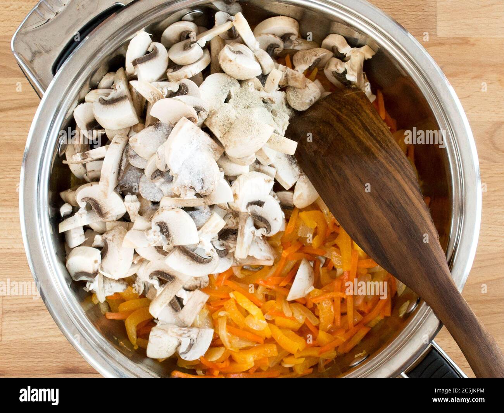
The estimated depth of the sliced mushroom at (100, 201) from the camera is 347 mm.
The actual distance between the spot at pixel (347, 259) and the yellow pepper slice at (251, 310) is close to 65 mm.
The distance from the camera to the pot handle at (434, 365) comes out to 339 mm.
